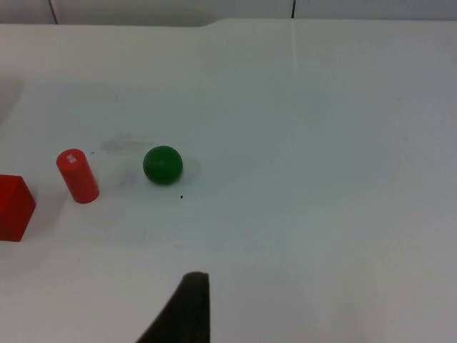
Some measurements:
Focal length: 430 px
After spinning the image a half circle, would the red cylinder at x=73, y=167 lie right or left of centre?
right
Suppose a robot labels objects in order along a horizontal pass, and the green ball at x=162, y=162 gets a later label than the red cylinder at x=73, y=167. Did it start at the right or left?
left
If the camera pans steadily, which direction, right or left, keeps the red cube at x=16, y=199 in view the longest?
left
Taking x to grow rightward, would the offset dx = x_object - x_centre for the red cube at x=16, y=199 be positive or negative?
negative
